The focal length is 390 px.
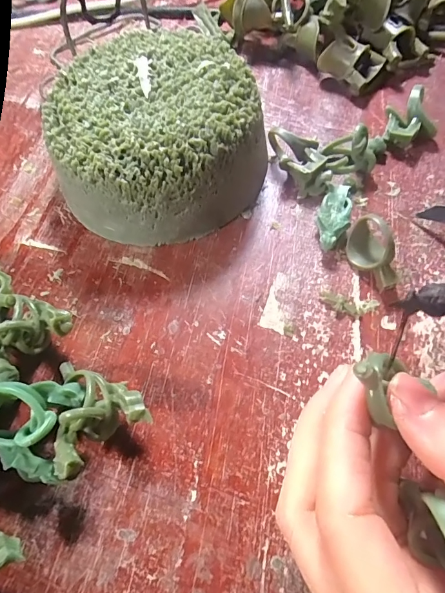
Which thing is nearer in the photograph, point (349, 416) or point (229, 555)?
point (349, 416)

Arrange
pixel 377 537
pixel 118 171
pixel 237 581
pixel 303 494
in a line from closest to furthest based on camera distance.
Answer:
pixel 377 537, pixel 303 494, pixel 237 581, pixel 118 171

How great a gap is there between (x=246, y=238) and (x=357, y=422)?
0.112 m

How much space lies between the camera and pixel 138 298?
0.183 m

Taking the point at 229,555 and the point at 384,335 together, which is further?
the point at 384,335

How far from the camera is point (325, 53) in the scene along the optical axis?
0.749 ft

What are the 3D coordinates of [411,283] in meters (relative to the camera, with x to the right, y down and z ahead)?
(0.087, -0.006, 0.180)

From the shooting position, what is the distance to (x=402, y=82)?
0.237 m

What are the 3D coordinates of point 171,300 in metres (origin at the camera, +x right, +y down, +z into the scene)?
(-0.024, 0.002, 0.182)

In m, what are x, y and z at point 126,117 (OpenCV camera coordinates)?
(-0.043, -0.080, 0.173)

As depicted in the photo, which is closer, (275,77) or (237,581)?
(237,581)

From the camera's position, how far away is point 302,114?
23.1cm

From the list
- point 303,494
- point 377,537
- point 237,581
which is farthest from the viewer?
point 237,581

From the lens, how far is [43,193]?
0.699 feet

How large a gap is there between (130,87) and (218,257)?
0.087m

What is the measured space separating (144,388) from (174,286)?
4.9 cm

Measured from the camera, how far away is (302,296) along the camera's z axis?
18.0cm

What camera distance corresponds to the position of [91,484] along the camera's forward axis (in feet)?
0.490

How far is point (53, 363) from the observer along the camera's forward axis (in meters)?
0.171

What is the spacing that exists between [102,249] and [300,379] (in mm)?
116

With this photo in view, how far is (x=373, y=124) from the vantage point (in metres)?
0.225

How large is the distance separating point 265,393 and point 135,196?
0.332 ft

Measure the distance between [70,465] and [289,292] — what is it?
4.47 inches
